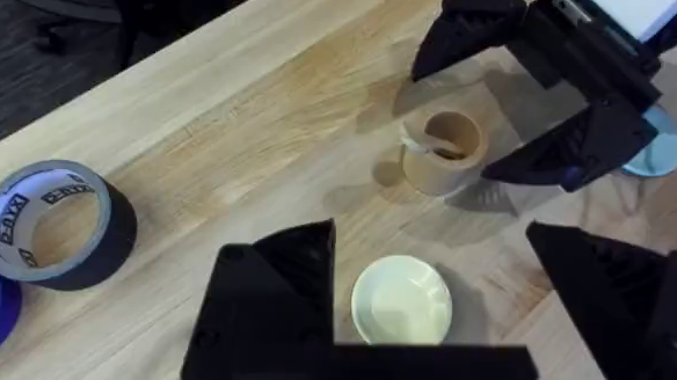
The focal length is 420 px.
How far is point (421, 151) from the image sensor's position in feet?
1.084

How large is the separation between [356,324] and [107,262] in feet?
0.646

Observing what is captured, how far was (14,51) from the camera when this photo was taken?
1443 millimetres

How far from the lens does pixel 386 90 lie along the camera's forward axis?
0.414 meters

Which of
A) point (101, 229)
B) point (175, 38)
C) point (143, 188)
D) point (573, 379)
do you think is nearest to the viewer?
point (101, 229)

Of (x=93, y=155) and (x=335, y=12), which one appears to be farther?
(x=335, y=12)

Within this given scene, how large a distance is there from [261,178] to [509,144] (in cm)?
23.3

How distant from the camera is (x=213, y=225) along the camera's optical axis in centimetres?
35.8

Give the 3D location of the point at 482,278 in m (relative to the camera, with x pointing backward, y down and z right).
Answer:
(-0.351, 0.074, 0.121)

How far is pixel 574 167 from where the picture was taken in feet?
0.877

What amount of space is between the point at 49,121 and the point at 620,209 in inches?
20.64

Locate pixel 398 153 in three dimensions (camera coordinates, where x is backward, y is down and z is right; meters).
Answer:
(-0.390, -0.034, 0.055)

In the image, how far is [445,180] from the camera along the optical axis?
0.350 meters

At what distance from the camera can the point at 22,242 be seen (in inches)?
13.18

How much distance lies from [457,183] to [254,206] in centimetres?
17.6

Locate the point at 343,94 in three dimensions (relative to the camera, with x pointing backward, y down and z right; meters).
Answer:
(-0.411, -0.092, 0.005)

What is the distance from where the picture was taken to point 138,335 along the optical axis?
324mm

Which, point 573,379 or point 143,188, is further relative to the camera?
point 143,188

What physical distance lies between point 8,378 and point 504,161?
0.394 metres

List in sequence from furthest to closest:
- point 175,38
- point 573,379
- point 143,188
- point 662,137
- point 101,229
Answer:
point 175,38 > point 662,137 > point 143,188 > point 573,379 > point 101,229

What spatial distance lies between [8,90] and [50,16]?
0.312 m

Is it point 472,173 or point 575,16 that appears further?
point 472,173

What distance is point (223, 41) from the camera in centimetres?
42.8
